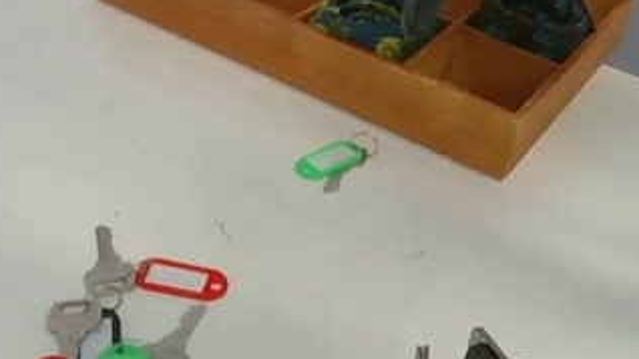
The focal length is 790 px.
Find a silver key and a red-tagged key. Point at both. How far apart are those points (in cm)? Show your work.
Silver key: pixel (109, 269), depth ≈ 40.2 cm
Red-tagged key: pixel (167, 277), depth ≈ 40.7 cm
Gap across the image ≈ 2.9 cm
Depth gap = 40.7 - 40.2 = 0.5 cm
Total distance = √(gap across the image² + depth gap²) = √(2.9² + 0.5²) = 2.9 cm
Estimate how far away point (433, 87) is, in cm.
50.1
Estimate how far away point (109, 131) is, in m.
0.484
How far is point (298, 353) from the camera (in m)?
0.388
